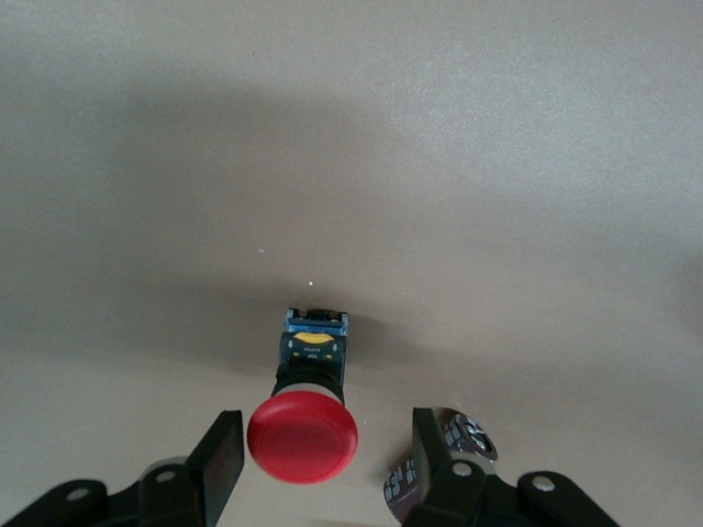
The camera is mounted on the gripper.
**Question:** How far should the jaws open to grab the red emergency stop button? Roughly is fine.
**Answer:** 4 cm.

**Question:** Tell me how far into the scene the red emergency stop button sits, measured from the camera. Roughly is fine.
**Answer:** 14 cm.

